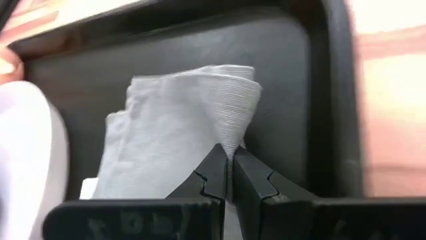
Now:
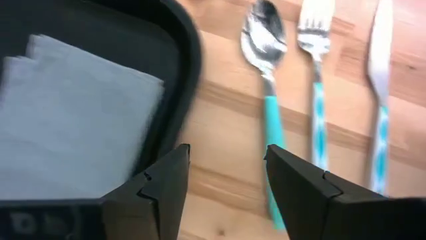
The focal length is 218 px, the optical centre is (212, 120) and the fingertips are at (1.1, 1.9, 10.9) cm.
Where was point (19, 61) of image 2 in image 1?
[116, 116]
